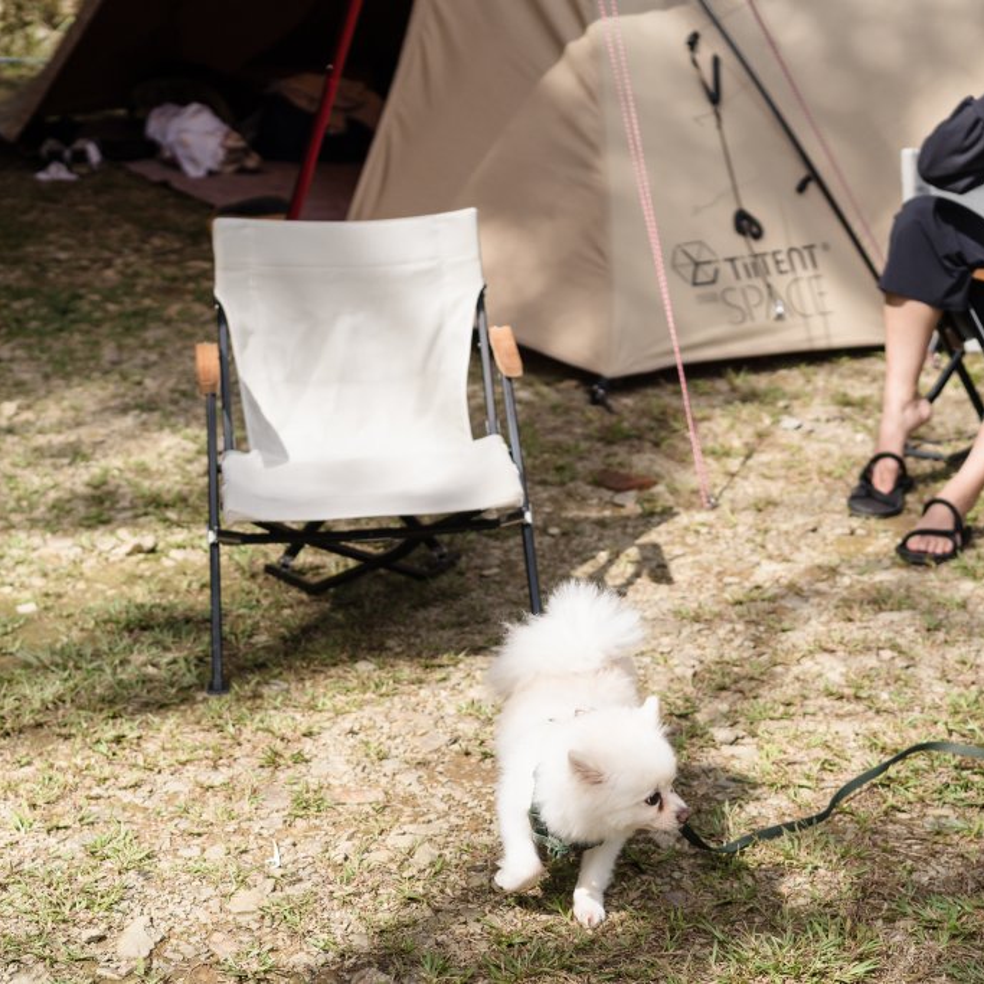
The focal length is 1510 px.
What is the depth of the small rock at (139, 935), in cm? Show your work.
Endpoints: (151, 917), (122, 960)
True size ≈ 9.0 cm
Apparent size = √((151 - 122)² + (960 - 917)²) = 52 px
Distance from the camera = focal length · true size / apparent size = 1510 · 9.0 / 52 = 261.3 cm
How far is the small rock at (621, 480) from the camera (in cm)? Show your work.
Endpoints: (592, 476), (657, 483)
True size ≈ 19.7 cm
Apparent size = √((657 - 592)² + (483 - 476)²) = 65 px
Distance from the camera = focal length · true size / apparent size = 1510 · 19.7 / 65 = 457.6 cm
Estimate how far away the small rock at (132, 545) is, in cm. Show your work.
Endpoints: (113, 551), (158, 543)
True size ≈ 12.2 cm
Apparent size = √((158 - 113)² + (551 - 543)²) = 46 px
Distance from the camera = focal length · true size / apparent size = 1510 · 12.2 / 46 = 400.5 cm
